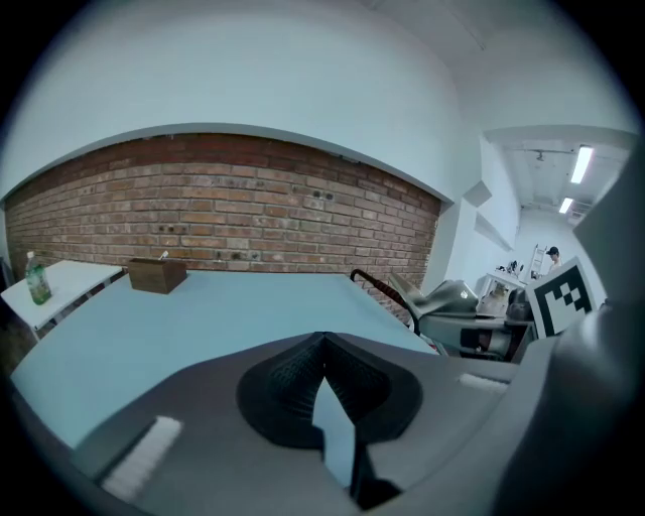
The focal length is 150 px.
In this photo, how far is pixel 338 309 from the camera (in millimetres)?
545

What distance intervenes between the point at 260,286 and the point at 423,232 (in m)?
1.248

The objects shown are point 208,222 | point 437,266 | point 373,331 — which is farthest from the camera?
point 437,266

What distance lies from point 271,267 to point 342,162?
0.685 metres

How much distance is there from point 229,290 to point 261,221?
355 mm

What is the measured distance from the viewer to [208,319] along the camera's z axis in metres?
0.369

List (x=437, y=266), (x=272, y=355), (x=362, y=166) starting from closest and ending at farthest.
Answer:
(x=272, y=355), (x=362, y=166), (x=437, y=266)

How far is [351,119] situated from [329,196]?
15.82 inches

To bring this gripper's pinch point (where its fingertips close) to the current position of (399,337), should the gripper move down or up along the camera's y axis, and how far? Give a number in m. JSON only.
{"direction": "down", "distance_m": 0.201}

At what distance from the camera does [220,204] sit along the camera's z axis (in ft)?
2.001

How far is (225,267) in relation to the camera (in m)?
0.694

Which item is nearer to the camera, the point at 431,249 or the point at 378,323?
the point at 378,323

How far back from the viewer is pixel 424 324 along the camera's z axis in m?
0.143

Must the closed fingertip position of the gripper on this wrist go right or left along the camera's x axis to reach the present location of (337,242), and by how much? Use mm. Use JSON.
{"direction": "right", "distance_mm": 79}

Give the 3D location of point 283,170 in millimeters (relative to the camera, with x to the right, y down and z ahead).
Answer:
(-186, -422, 666)

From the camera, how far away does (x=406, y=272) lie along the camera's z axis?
3.792 feet

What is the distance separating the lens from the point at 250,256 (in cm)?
72.5

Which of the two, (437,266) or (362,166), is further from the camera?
(437,266)

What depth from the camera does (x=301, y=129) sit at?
52.0 cm

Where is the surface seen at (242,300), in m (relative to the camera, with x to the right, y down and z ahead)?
(-0.289, 0.157, 0.502)

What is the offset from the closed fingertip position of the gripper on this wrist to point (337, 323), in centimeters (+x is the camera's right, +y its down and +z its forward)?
(4.1, 16.2, 36.4)

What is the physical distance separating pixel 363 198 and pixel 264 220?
0.568 m

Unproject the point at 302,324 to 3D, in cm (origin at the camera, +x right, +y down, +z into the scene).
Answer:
(-6.0, 20.7, 44.7)

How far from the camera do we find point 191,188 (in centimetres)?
54.1

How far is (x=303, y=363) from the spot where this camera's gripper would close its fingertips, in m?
0.038

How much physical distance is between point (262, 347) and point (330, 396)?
0.914ft

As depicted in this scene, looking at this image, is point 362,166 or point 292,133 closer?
point 292,133
